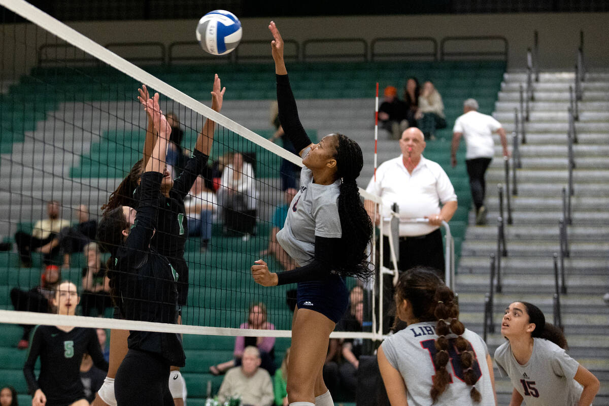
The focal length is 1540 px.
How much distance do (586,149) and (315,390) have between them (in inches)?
706

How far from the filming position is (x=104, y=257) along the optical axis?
17961mm

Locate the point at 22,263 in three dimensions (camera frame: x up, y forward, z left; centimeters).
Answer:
(-86, 2190, 400)

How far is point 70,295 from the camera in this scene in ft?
40.6

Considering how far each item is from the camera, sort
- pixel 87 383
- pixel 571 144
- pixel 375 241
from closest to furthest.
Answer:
1. pixel 375 241
2. pixel 87 383
3. pixel 571 144

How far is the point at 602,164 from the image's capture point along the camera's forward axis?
80.0 ft

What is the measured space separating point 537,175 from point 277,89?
633 inches

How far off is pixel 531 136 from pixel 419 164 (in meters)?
12.8

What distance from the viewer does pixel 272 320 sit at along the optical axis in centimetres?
1976

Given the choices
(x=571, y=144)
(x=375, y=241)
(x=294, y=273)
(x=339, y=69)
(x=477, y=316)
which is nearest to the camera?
(x=294, y=273)

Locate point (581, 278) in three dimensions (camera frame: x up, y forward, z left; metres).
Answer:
(-0.98, 20.01, -3.59)

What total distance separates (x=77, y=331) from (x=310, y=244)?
5425mm

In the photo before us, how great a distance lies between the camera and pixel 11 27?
3717 cm

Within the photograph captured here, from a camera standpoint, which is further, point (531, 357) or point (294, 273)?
point (531, 357)

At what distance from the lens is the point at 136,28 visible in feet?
122

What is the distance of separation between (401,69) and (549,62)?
3.60 meters

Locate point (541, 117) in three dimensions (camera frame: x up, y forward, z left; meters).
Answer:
(1.54, 27.95, -4.30)

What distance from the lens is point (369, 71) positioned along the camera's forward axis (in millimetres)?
33203

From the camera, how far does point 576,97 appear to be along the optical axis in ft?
92.0

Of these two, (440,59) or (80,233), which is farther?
(440,59)

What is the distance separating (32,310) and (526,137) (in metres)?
11.0

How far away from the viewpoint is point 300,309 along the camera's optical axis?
764 cm

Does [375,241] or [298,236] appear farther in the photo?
[375,241]
